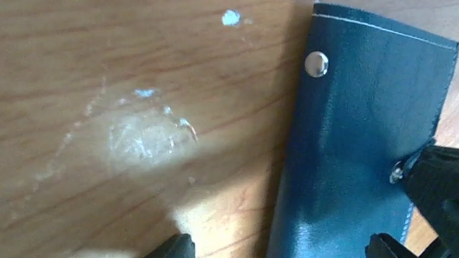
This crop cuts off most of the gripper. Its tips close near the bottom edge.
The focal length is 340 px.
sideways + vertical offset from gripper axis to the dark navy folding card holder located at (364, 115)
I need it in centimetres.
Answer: In the tool frame, pointing the fingers straight at the dark navy folding card holder located at (364, 115) calls for a shift of 2.6 cm right and 3.2 cm up.
